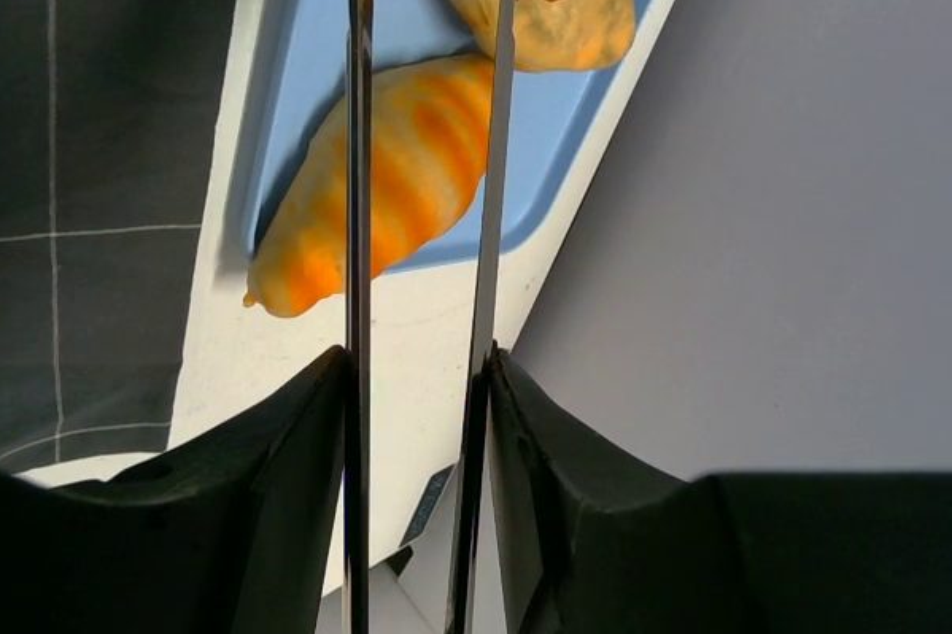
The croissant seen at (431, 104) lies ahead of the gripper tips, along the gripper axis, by 129 mm.
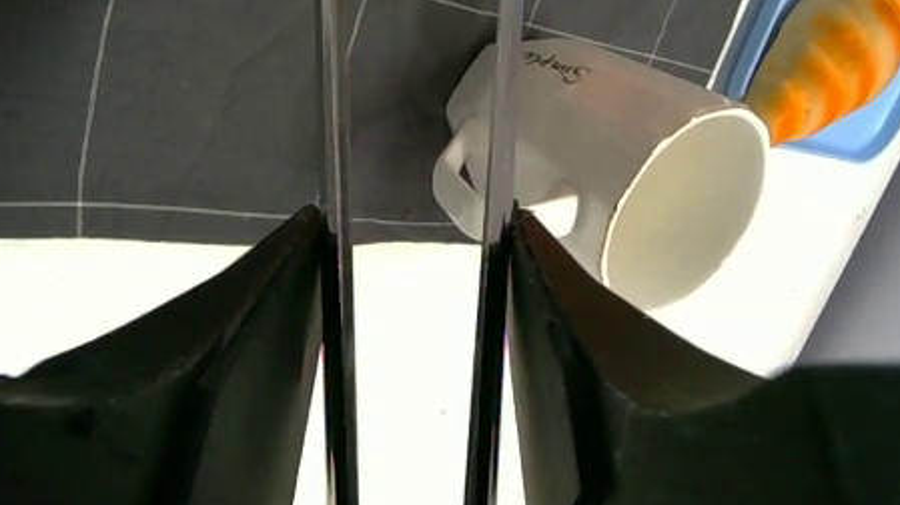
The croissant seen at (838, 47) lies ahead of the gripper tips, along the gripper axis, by 226 mm.
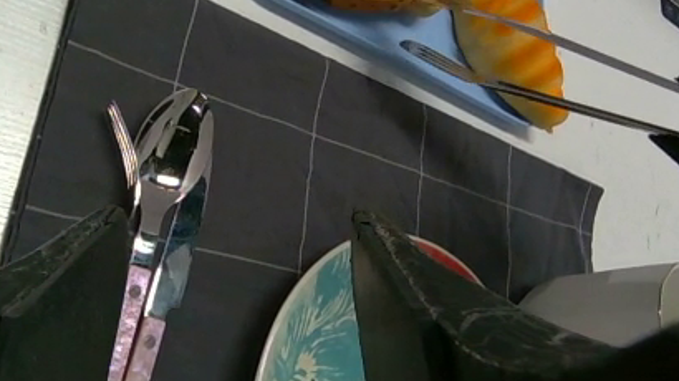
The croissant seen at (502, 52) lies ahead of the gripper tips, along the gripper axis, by 288 mm.
